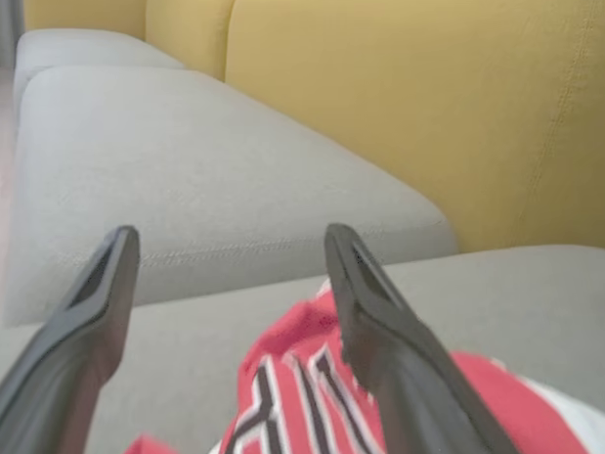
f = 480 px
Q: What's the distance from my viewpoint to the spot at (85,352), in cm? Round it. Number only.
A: 7
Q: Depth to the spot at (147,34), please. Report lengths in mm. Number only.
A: 2362
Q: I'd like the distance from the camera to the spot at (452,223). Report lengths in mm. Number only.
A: 755
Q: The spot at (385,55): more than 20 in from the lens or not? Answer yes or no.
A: Yes.
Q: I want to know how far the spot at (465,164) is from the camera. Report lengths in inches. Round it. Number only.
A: 29
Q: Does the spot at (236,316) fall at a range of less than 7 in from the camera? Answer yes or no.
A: No.
